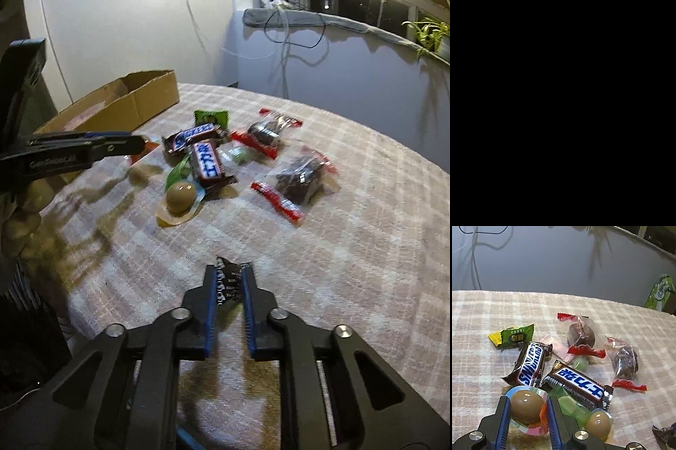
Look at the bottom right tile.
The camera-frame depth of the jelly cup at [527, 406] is 11.2 centimetres.
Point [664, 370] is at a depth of 27.3 centimetres.
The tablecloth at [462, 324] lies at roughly 22.1 centimetres from the camera.
